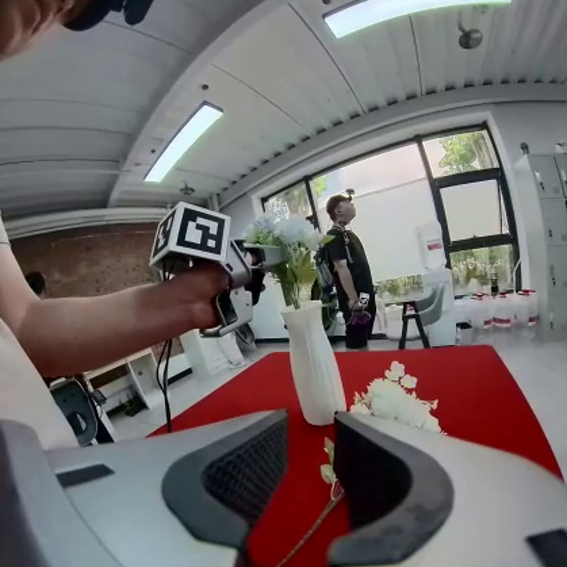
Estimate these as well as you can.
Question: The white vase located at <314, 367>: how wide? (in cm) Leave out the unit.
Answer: 8.2

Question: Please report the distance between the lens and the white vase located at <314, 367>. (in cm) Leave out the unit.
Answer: 35.6

